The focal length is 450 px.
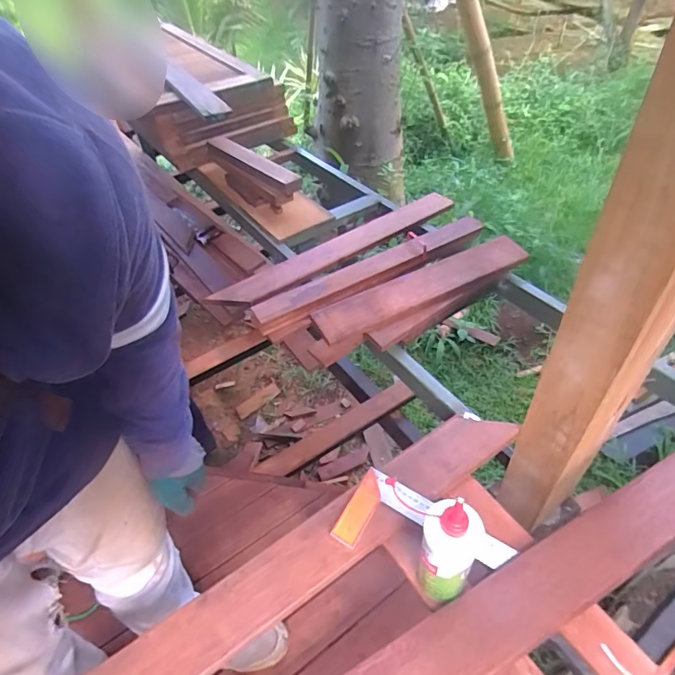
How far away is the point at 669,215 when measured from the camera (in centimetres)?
39.9

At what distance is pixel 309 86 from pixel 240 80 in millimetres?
1221

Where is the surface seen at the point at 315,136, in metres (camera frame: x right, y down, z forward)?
(-0.116, -1.072, 2.375)

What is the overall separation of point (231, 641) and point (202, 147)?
4.420 feet

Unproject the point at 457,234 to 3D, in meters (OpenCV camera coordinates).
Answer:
(0.290, -0.248, 1.072)

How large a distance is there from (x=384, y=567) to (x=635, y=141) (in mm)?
889

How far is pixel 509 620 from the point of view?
21.47 inches

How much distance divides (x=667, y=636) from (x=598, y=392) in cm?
31.7

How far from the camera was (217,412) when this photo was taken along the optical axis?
2084 mm

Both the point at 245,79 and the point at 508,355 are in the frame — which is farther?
the point at 508,355

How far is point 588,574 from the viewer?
0.565 m

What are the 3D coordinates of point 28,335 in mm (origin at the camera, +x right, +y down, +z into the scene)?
(-147, -1, 212)

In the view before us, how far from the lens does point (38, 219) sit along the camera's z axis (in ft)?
0.620

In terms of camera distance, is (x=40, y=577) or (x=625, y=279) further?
(x=40, y=577)

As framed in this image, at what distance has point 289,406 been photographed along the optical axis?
207.7 cm

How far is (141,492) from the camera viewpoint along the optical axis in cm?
59.3

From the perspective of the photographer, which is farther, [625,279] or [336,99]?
[336,99]

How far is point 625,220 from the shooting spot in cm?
43.3

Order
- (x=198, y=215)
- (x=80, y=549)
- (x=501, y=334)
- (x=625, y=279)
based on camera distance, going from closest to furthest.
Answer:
(x=625, y=279)
(x=80, y=549)
(x=198, y=215)
(x=501, y=334)

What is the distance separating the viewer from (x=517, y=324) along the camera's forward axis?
7.388ft

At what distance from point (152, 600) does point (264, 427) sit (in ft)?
4.197

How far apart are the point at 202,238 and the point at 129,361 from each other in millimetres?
1321

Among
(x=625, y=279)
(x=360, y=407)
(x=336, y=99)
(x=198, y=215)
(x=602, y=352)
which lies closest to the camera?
(x=625, y=279)
